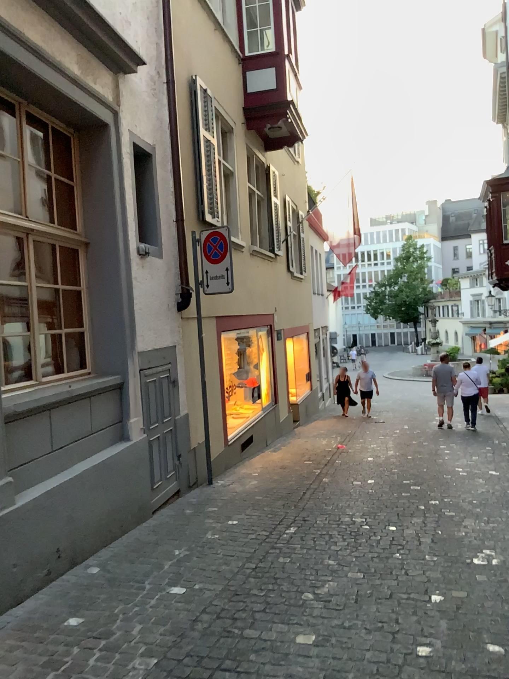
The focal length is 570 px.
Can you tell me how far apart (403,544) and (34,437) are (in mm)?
2890

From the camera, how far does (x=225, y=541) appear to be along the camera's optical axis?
466 cm

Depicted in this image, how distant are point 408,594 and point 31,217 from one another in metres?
3.98

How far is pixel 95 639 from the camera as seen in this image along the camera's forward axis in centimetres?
306

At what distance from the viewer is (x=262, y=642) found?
299 centimetres

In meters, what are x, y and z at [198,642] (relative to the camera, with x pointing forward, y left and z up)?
(3.02, 0.29, -1.65)

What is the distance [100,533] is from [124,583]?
0.81 meters

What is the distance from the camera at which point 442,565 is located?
4004mm

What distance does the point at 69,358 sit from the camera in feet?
16.2

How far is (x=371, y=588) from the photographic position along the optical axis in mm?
3607

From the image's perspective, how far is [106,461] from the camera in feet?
15.3

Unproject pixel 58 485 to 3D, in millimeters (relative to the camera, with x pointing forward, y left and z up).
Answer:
(3973, 1370, -1076)

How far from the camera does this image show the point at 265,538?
15.4 ft

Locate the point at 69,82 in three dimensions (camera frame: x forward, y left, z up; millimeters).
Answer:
(4418, 1440, 1950)

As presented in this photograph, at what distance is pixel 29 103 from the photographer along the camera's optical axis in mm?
4566
